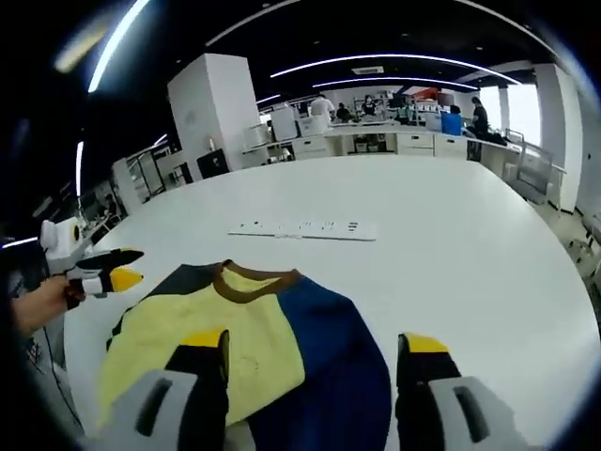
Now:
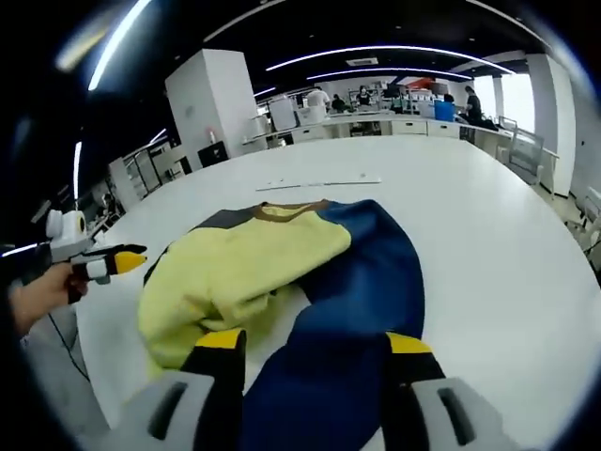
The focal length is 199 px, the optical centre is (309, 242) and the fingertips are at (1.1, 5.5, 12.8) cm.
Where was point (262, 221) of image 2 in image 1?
[218, 295]
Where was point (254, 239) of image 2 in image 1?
[206, 321]
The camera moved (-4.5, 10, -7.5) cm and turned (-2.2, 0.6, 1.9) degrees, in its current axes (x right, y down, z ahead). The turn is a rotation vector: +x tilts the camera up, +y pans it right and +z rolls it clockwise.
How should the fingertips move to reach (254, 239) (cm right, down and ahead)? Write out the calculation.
In image 1: (206, 321)
Lens distortion: too large to triangulate
Estimated depth ~ 27.2 cm
Right of the camera ~ -7.9 cm
Down from the camera ~ -0.5 cm
Offset = (right, down, depth) - fingertips = (-7.9, -0.5, 27.2) - (1.1, 5.5, 12.8) = (-9.0, -6.0, 14.4) cm
Between the fingers? no
